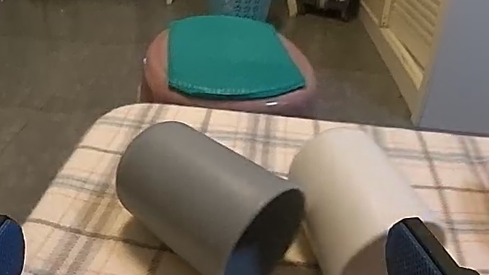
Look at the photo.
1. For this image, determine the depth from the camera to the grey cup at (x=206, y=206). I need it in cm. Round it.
22 centimeters.
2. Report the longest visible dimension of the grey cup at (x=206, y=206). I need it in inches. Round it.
5 inches.
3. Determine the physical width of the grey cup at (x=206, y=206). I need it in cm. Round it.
7 centimeters.
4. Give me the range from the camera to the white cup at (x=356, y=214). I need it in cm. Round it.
22 centimeters.
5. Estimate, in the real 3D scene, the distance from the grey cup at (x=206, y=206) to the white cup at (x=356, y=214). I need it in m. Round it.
0.08 meters.
